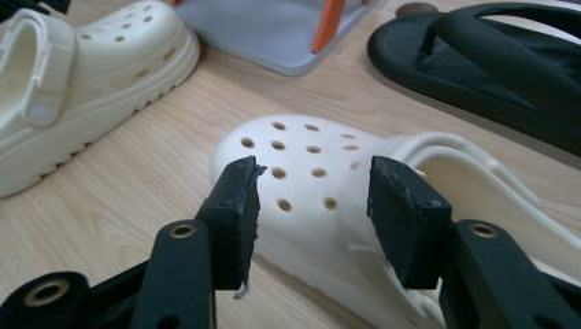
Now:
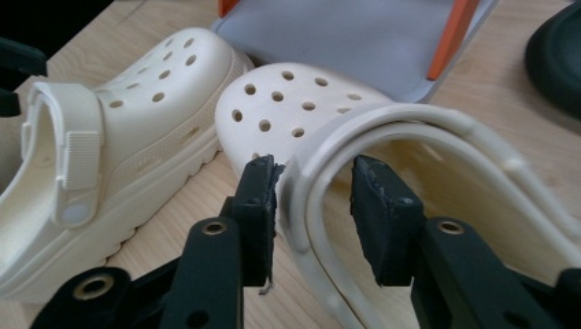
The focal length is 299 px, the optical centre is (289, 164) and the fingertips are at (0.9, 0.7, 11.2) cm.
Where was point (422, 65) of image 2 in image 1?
[311, 45]
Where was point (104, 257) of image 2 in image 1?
[56, 163]
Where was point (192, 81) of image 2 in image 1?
[148, 32]
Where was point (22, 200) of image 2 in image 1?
out of view
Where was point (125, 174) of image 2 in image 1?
[85, 93]
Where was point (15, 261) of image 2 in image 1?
out of view
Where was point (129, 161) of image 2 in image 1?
[90, 81]
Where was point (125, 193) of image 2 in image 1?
[82, 110]
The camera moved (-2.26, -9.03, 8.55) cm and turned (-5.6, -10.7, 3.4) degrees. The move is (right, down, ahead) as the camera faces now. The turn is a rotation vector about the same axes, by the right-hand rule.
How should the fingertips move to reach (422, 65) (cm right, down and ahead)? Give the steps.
Match in image 1: (311, 45)
Lens distortion: small
Corrected for the turn = (311, 45) rotated by (5.6, 10.7, -3.4) degrees = (362, 2)
Shift in y = 2 - 65 = -63 px
Pixels from centre = 2 - 164 = -162 px
Depth = (focal length * move down - pixels from centre * move ahead) / shift = (299 * (-9.03) - (-162) * 8.55) / (-63) = (-2699.97 - (-1385.1)) / (-63) = -1314.87 / (-63) = 20.9 cm
Right of the camera = (x - centre x) * depth / focal length = (422 - 289) * 20.9 / 299 = 9.3 cm
Down from the camera = (y - centre y) * depth / focal length = (65 - 164) * 20.9 / 299 = -6.9 cm
From the fingertips = (right, down, depth) - fingertips = (9.3, -6.9, 20.9) - (0.9, 0.7, 11.2) = (8.4, -7.6, 9.7) cm
If I closed now, would that point be between the fingertips? no
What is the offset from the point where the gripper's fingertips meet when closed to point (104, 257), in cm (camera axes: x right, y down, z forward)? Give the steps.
Match in image 1: (56, 163)
Lens distortion: small
Corrected for the turn = (56, 163) rotated by (5.6, 10.7, -3.4) degrees = (134, 146)
Shift in y = 146 - 257 = -111 px
Pixels from centre = 146 - 164 = -18 px
Depth = (focal length * move down - pixels from centre * move ahead) / shift = (299 * (-9.03) - (-18) * 8.55) / (-111) = (-2699.97 - (-153.9)) / (-111) = -2546.07 / (-111) = 22.9 cm
Right of the camera ~ -14.3 cm
Down from the camera ~ 7.2 cm
From the fingertips = (right, down, depth) - fingertips = (-14.3, 7.2, 22.9) - (0.9, 0.7, 11.2) = (-15.2, 6.5, 11.7) cm
If I closed now, would that point be between the fingertips? no
